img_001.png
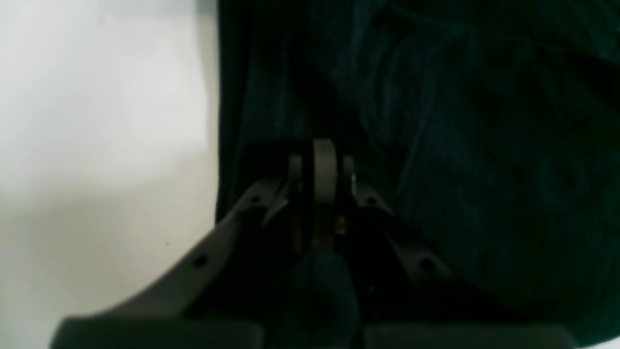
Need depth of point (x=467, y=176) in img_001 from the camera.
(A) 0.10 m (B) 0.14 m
(B) 0.14 m
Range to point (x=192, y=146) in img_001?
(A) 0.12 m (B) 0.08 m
(A) 0.12 m
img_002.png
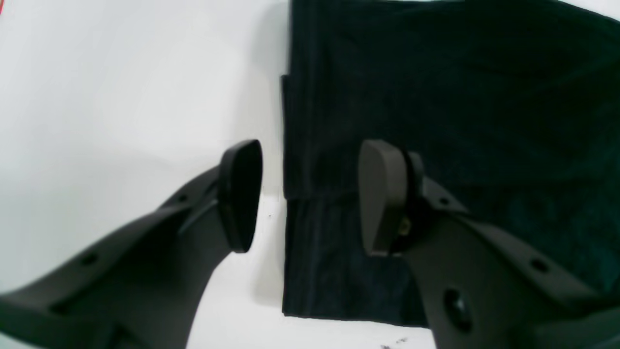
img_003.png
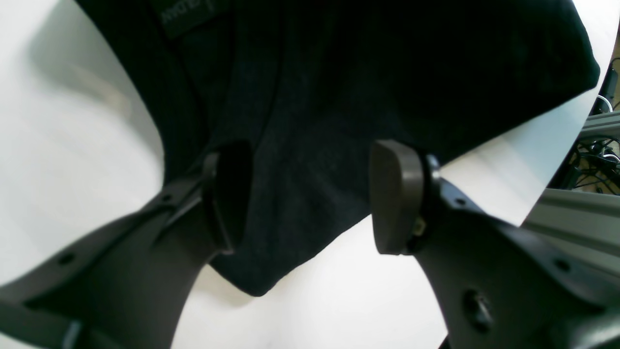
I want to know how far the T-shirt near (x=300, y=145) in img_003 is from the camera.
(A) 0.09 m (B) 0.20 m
(B) 0.20 m
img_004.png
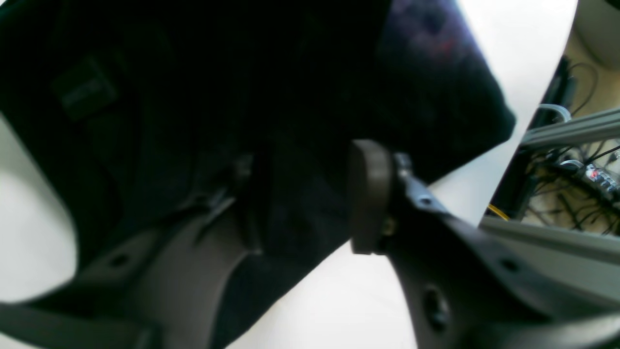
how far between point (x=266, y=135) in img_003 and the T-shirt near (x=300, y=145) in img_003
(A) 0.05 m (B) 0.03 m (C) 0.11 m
(B) 0.03 m
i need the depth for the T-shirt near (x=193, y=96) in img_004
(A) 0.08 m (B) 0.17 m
(B) 0.17 m
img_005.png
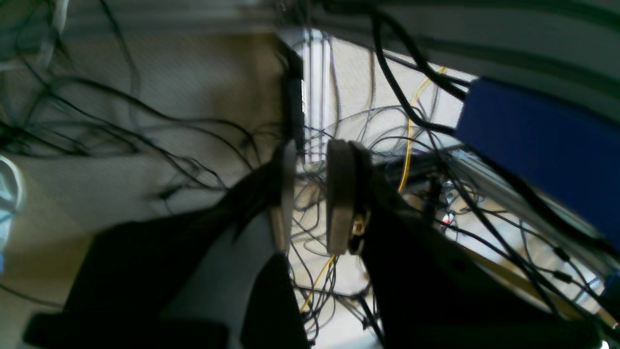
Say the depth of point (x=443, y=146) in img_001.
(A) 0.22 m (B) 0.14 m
(B) 0.14 m
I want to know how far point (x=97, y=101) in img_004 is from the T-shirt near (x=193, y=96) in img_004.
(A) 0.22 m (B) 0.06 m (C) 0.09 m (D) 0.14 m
(B) 0.06 m
